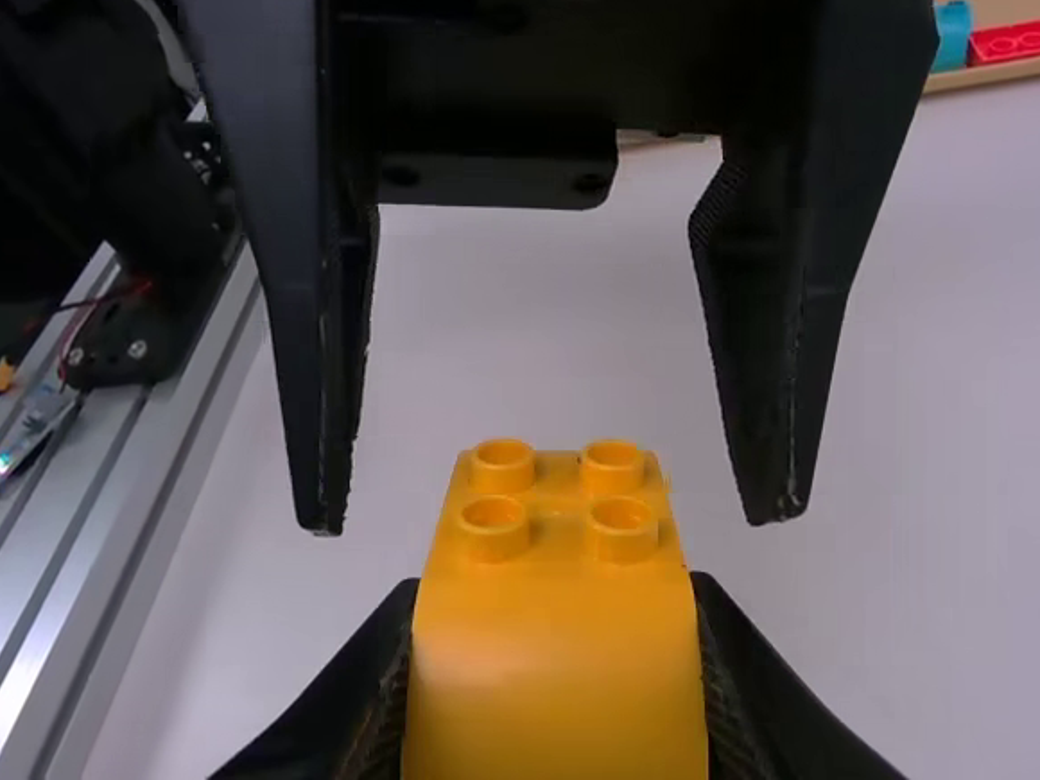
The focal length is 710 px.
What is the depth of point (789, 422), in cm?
10.7
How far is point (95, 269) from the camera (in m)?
0.41
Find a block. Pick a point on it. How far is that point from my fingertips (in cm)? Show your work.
Where the fingertips would meet: at (557, 615), depth ≈ 9.5 cm
Block: at (556, 658), depth ≈ 7.4 cm
Ahead = object depth - fingertip depth = 7.4 - 9.5 = -2.1 cm
Right of the fingertips ≈ 0.0 cm
Down from the fingertips ≈ -0.3 cm
Total distance = sqrt(ahead^2 + right^2 + down^2) = sqrt((-2.1)^2 + 0.0^2 + (-0.3)^2) = 2.1 cm
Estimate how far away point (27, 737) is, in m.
0.27
